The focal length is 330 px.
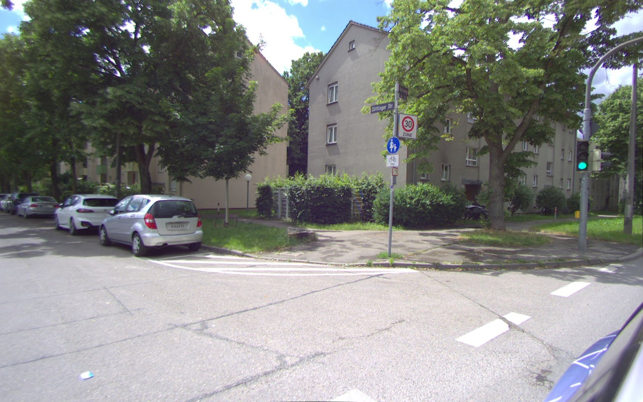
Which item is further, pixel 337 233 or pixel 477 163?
pixel 477 163

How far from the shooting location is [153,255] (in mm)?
8672

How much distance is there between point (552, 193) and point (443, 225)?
1543 cm

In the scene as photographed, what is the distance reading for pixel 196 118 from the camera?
42.6ft

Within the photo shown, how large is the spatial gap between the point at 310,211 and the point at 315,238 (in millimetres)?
4301

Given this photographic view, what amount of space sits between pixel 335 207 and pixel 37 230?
12798 millimetres

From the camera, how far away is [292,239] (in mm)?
10562

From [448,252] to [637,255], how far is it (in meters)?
5.43

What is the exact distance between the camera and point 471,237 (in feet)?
37.6

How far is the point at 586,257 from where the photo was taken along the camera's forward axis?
8152mm

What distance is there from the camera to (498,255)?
829 cm

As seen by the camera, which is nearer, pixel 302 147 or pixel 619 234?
pixel 619 234

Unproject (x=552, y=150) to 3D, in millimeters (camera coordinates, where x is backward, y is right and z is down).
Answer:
(-30198, 21344, -4107)

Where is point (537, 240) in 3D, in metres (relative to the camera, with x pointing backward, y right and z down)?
(-10.77, 7.12, 1.33)

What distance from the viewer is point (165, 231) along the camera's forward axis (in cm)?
876

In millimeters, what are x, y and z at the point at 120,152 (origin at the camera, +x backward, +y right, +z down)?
(-17742, -10483, -2269)

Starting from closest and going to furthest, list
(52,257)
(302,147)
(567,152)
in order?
1. (52,257)
2. (567,152)
3. (302,147)

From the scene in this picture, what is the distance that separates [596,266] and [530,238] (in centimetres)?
330

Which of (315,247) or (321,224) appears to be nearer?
(315,247)

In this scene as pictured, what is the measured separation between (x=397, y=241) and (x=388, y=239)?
0.49m

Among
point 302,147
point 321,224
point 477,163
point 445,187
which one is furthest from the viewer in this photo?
point 302,147

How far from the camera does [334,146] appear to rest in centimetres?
2290

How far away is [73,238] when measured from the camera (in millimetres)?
11365
